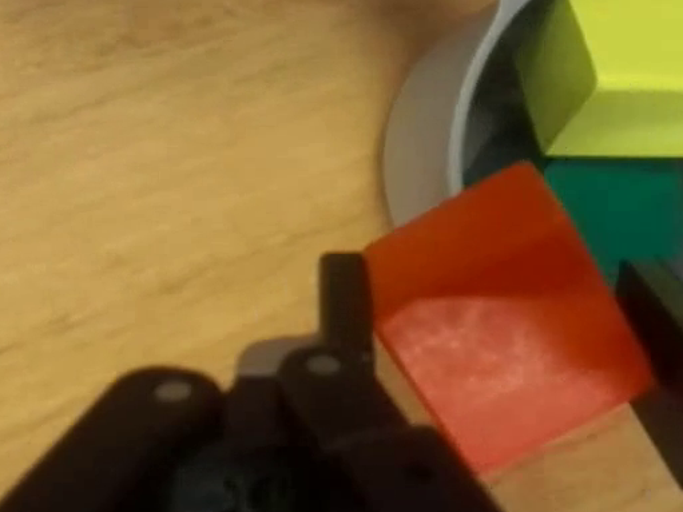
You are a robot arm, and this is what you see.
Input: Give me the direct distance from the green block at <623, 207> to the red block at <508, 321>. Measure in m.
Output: 0.075 metres
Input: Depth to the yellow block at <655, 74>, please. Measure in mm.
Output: 183 millimetres
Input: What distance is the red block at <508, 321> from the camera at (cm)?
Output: 15.9 centimetres
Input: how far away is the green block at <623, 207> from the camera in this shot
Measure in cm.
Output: 22.2 centimetres
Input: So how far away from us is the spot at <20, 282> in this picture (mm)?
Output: 218 millimetres
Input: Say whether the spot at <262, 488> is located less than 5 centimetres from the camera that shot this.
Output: no
